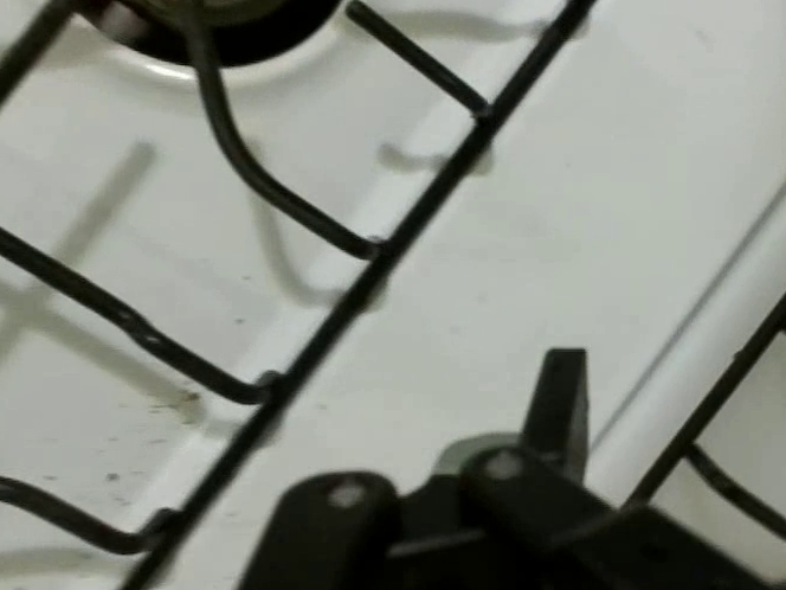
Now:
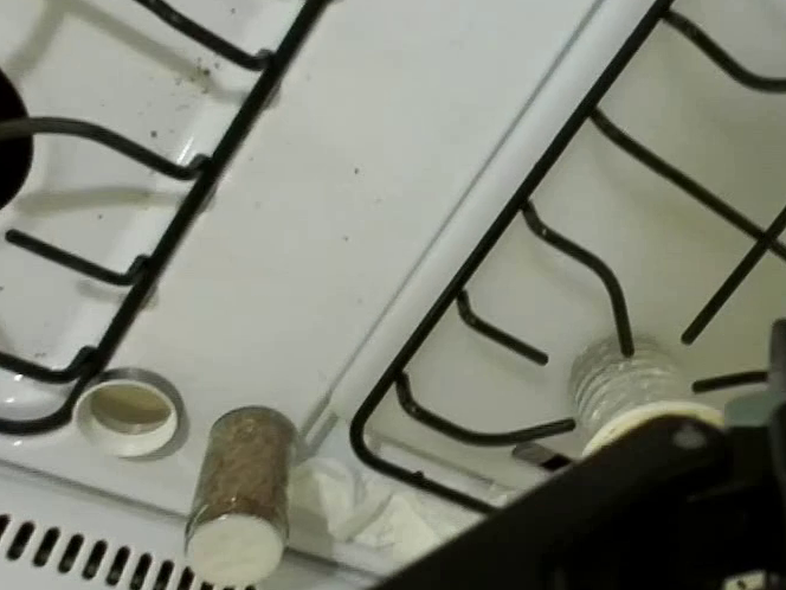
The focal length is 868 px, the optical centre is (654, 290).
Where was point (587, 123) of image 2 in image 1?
[687, 463]
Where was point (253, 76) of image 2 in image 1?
[248, 409]
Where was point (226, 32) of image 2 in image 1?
[220, 353]
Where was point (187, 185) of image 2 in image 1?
[138, 555]
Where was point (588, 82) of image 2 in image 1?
[690, 409]
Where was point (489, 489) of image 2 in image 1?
out of view
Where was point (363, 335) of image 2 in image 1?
out of view
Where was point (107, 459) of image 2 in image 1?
out of view
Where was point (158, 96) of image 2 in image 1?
[127, 428]
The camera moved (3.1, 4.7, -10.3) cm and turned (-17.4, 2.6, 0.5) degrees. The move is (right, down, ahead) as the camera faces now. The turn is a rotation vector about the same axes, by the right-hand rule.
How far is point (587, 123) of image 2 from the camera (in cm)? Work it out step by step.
Match in image 1: (687, 463)
Lens distortion: small
Without the rotation = (687, 463) rotated by (17.4, -2.6, -0.5) degrees = (647, 197)
Parallax in y = 197 - 123 = 74 px
Pixels from centre = 197 - 290 = -93 px
Depth = (focal length × move down - pixels from centre × move ahead) / parallax = (868 × 4.7 - (-93) × (-10.3)) / 74 = (4079.6 - 957.9) / 74 = 3121.7 / 74 = 42.2 cm
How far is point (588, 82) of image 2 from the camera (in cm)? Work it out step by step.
Match in image 1: (690, 409)
Lens distortion: small
Without the rotation = (690, 409) rotated by (17.4, -2.6, -0.5) degrees = (650, 143)
Parallax in x = 650 - 588 = 62 px
Pixels from centre = 650 - 654 = -4 px
Depth = (focal length × move right - pixels from centre × move ahead) / parallax = (868 × 3.1 - (-4) × (-10.3)) / 62 = (2690.8 - 41.2) / 62 = 2649.6 / 62 = 42.7 cm
